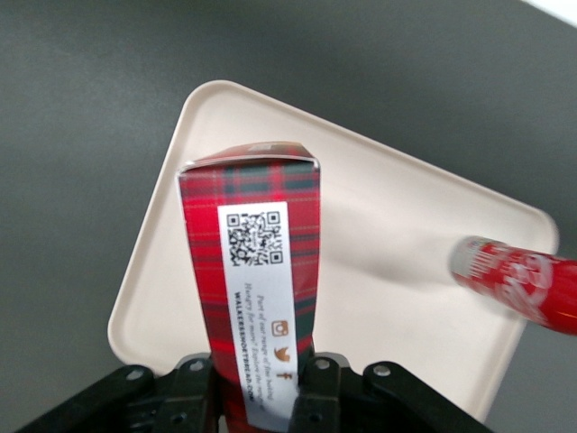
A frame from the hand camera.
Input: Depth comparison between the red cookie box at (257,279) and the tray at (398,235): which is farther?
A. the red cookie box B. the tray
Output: B
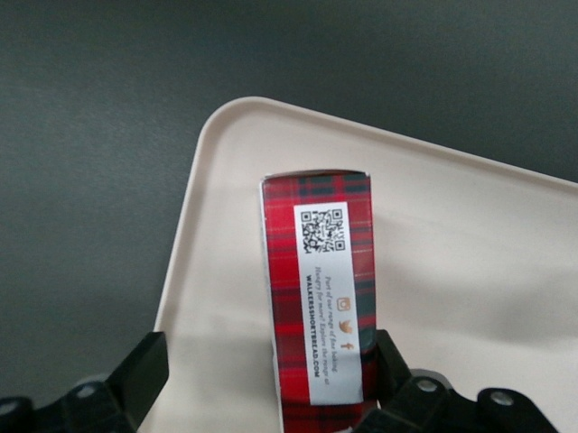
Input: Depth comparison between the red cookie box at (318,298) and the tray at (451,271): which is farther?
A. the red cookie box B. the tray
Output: B
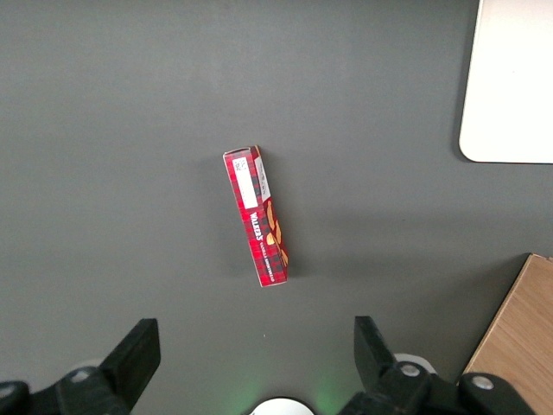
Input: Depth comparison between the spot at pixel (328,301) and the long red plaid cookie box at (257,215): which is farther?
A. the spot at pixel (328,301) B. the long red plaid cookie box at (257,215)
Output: A
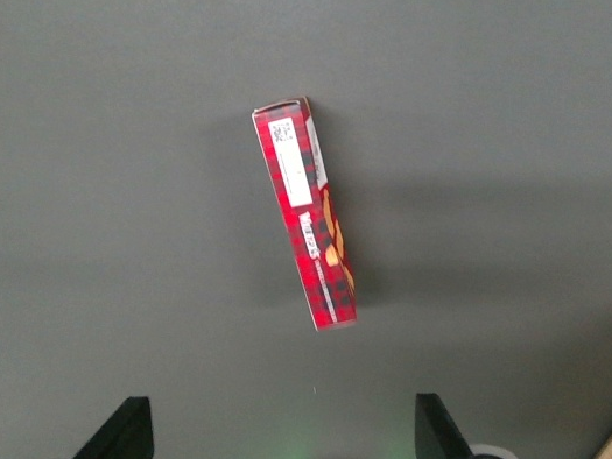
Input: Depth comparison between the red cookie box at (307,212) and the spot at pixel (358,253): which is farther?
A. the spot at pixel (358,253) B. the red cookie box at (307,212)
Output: A
